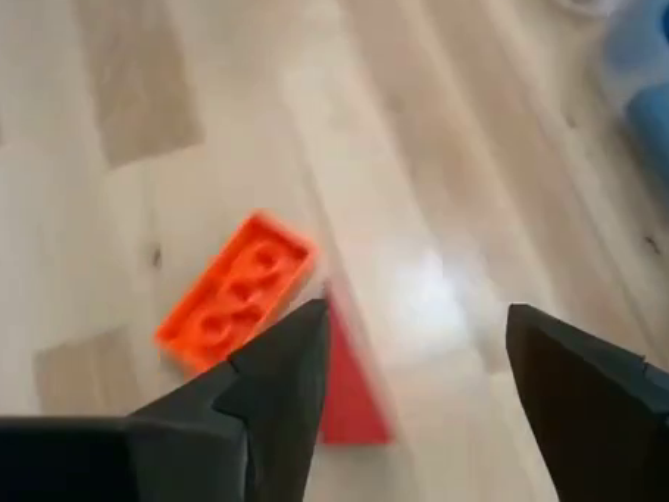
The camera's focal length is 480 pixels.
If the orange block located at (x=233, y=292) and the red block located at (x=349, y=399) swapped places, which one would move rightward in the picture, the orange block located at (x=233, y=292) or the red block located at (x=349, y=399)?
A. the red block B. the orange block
B.
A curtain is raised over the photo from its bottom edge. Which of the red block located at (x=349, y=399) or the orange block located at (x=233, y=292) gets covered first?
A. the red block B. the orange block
A.
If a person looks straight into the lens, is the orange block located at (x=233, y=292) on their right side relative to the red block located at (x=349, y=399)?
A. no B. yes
B.
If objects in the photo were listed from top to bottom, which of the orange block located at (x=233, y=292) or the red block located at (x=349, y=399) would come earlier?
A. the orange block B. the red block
A.
